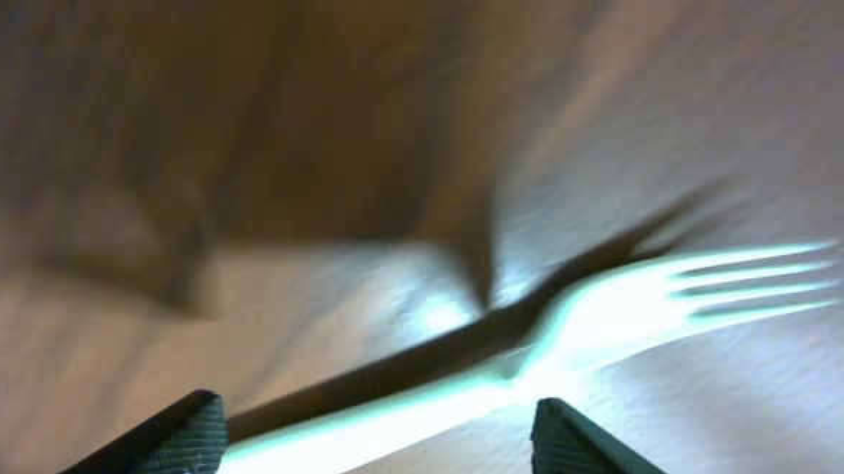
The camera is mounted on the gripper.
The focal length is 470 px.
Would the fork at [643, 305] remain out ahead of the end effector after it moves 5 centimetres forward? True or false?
false

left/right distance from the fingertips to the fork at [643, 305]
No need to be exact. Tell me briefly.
The left/right gap between the gripper fingers and the fork at [643, 305] measures 6 centimetres right.

